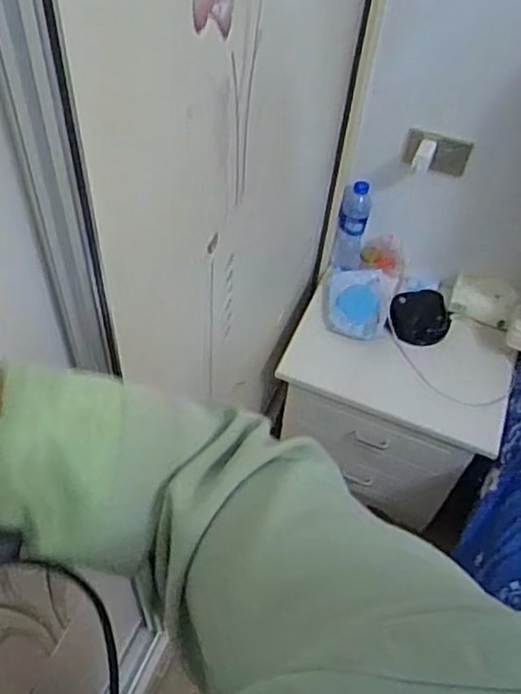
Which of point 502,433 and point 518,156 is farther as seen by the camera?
point 502,433

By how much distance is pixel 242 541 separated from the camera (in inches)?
11.40

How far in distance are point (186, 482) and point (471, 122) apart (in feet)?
3.786

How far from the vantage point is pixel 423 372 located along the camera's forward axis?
1.338 m

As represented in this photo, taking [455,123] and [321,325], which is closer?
[455,123]

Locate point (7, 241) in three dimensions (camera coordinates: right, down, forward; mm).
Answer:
(-173, -72, 412)

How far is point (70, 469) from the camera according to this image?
0.305 m

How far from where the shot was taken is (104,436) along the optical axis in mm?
322

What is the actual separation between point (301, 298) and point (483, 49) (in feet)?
2.066

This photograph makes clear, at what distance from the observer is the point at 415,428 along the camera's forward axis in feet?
4.334

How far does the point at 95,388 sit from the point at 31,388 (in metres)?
0.035

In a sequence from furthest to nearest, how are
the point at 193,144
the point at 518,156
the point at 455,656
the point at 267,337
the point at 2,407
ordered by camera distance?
the point at 267,337
the point at 518,156
the point at 193,144
the point at 2,407
the point at 455,656

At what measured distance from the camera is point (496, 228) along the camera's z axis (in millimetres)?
1319

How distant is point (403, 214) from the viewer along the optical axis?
1490 millimetres

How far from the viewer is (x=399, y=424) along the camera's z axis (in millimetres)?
1328

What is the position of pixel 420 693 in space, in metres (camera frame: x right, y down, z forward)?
(0.042, 0.091, 0.171)

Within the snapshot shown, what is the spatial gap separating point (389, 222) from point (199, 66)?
3.460 feet

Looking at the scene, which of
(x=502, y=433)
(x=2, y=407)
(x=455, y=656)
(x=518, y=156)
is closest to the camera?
(x=455, y=656)

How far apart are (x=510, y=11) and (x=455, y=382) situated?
71.6cm

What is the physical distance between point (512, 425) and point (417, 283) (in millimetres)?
434

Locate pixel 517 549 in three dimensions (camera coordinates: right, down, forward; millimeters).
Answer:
(437, 347, 1123)

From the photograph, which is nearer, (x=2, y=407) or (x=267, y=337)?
(x=2, y=407)

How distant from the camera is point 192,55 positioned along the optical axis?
53.2 cm
